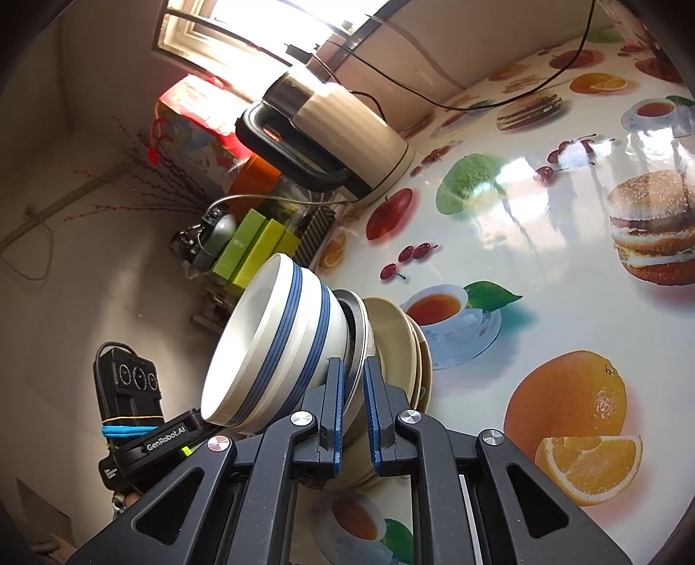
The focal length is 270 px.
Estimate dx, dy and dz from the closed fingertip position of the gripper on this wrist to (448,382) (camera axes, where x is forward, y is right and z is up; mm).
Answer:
(20, 61, -17)

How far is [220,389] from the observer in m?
0.163

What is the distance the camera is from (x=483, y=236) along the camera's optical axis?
0.598 ft

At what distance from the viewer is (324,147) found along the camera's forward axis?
13.12 inches

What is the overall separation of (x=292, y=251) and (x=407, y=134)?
1.080 feet

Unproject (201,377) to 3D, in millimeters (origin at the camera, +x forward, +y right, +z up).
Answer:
(948, -601, -340)

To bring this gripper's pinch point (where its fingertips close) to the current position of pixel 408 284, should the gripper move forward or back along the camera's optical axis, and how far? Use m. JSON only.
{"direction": "forward", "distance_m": 0.100}

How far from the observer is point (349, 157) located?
341 mm

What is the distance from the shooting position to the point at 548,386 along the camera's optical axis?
9.7 cm

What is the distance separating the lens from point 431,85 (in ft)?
1.232

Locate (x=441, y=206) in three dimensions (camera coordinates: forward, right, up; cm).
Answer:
(24.3, 9.4, 8.8)

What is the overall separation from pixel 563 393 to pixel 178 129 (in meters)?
0.779

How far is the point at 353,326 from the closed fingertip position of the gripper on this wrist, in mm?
30

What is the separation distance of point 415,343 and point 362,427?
58 millimetres

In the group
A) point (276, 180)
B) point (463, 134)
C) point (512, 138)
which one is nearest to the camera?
point (512, 138)

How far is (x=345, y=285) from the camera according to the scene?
1.060 feet

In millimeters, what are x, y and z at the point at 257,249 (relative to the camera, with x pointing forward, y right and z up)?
(480, -169, 87)

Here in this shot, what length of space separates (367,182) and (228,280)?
0.326 metres

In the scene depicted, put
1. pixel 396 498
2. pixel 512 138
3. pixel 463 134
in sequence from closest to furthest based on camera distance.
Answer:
pixel 396 498 → pixel 512 138 → pixel 463 134

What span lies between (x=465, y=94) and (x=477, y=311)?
0.424 meters

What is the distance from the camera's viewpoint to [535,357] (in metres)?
0.111

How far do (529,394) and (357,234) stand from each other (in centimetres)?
31.2

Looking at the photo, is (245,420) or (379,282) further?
(379,282)

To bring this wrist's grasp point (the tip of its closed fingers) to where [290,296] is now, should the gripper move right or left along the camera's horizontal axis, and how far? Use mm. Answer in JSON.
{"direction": "left", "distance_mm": 27}

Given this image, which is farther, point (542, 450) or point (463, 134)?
point (463, 134)

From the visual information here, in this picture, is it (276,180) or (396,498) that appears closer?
(396,498)

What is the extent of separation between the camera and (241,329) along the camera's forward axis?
0.642ft
